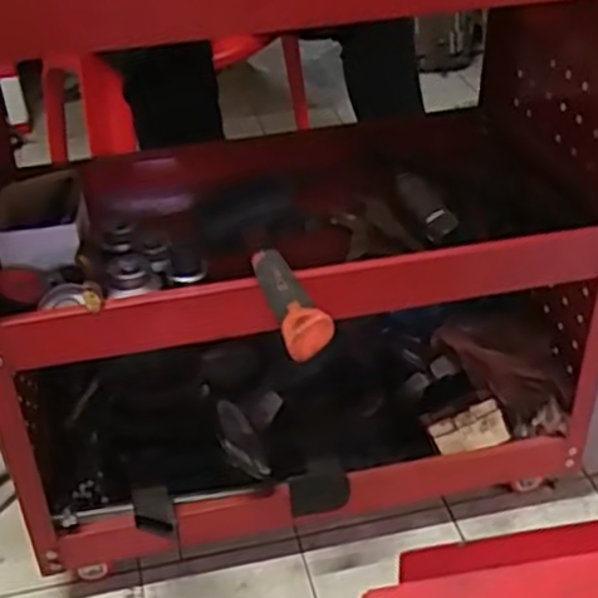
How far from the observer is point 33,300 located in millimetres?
801

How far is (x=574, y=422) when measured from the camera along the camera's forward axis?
3.372 ft

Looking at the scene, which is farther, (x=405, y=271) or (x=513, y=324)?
(x=513, y=324)

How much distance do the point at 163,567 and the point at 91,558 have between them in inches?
4.92

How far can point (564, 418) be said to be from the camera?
40.73 inches

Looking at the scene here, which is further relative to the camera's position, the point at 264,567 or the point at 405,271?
the point at 264,567

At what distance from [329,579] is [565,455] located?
12.94 inches

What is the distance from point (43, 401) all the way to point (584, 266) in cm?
65.4

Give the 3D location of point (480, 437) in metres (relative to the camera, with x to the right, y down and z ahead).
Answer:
(0.219, 0.168, 1.030)

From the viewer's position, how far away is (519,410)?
3.426 feet

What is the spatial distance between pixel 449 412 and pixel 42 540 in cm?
49.4

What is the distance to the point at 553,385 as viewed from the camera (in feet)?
3.37

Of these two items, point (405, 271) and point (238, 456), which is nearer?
point (405, 271)

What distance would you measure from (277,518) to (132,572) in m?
0.20

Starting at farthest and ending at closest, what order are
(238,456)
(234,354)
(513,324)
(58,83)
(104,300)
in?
(58,83)
(234,354)
(513,324)
(238,456)
(104,300)

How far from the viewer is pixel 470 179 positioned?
42.66 inches

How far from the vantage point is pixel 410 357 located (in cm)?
116.6

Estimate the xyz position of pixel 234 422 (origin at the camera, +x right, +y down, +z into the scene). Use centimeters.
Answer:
(-8.1, 15.6, 107.0)

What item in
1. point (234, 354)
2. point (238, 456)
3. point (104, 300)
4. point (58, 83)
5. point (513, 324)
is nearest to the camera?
point (104, 300)

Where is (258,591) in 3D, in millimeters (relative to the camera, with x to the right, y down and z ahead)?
(-48, 346, 1008)

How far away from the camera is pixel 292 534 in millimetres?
1062

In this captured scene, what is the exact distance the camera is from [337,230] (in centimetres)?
98.1

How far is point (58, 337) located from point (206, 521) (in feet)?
1.03
